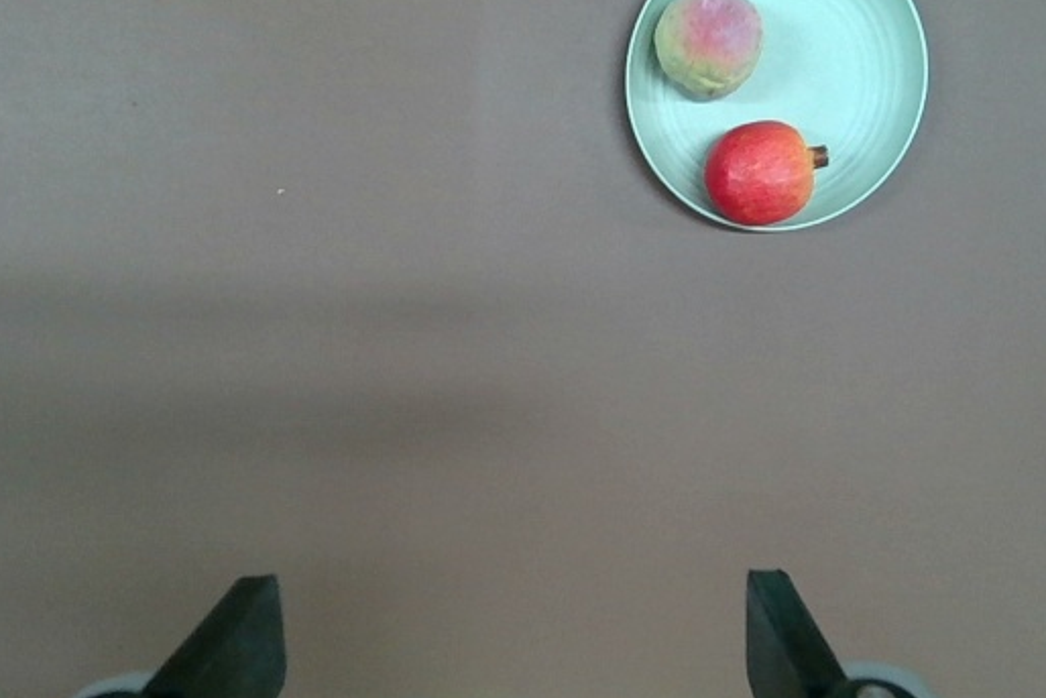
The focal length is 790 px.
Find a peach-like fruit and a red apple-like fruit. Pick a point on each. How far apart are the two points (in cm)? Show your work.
Peach-like fruit: pixel (711, 37), depth ≈ 53.3 cm
Red apple-like fruit: pixel (760, 176), depth ≈ 54.8 cm
Difference across the image ≈ 9.9 cm
Depth difference = 54.8 - 53.3 = 1.5 cm
Distance = sqrt(difference across the image^2 + depth difference^2) = sqrt(9.9^2 + 1.5^2) = 10.0 cm
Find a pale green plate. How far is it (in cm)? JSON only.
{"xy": [867, 13], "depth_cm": 58.4}
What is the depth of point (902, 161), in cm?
60.9
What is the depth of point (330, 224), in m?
0.619
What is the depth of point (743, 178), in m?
0.550
